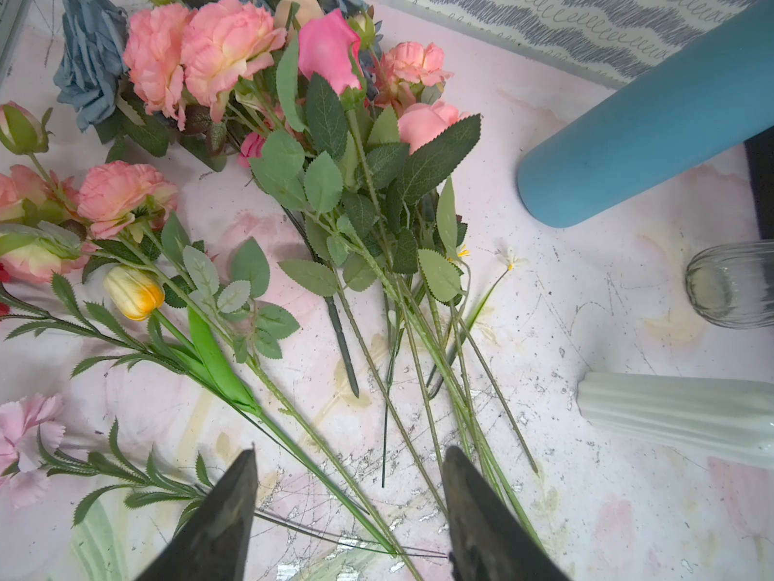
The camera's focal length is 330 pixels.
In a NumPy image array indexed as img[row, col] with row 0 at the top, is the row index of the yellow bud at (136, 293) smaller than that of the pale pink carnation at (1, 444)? yes
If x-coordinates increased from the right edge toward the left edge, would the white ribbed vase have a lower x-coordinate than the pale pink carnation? yes
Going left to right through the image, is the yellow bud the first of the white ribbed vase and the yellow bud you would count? yes
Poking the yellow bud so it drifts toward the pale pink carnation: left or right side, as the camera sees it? right
